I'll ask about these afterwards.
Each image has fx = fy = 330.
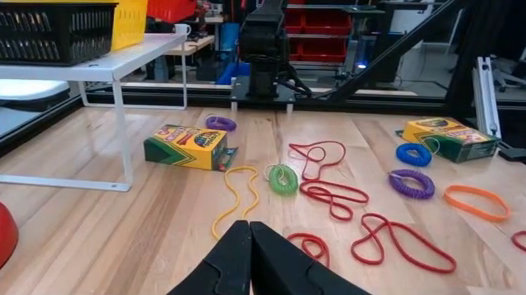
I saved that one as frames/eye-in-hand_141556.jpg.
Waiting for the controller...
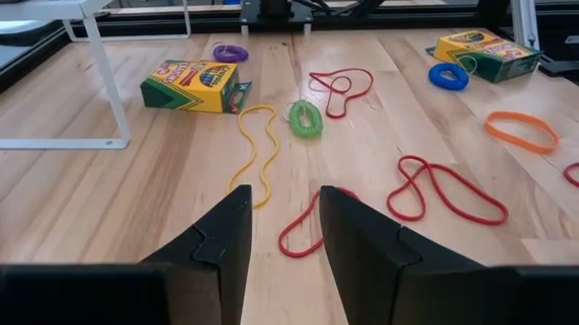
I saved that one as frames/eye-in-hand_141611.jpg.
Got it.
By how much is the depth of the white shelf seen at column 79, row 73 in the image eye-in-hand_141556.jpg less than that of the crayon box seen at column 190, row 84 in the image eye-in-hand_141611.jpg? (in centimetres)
5.6 centimeters.

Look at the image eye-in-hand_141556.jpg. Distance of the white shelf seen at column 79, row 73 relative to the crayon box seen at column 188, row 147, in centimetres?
About 15.5 centimeters.

